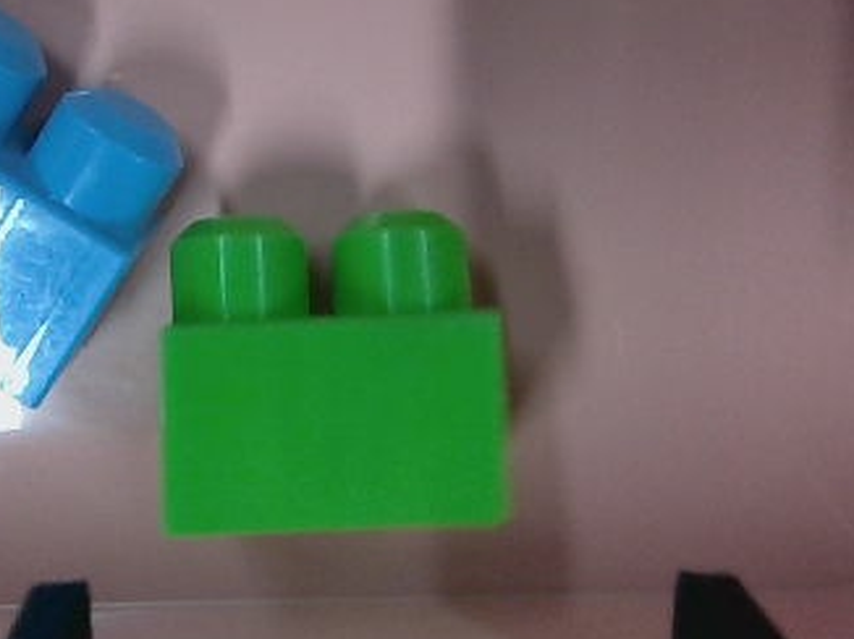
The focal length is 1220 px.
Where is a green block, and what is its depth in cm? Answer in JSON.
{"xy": [354, 417], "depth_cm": 22.2}
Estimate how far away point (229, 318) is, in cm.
22.5
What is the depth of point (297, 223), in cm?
25.8
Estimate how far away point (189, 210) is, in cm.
25.9
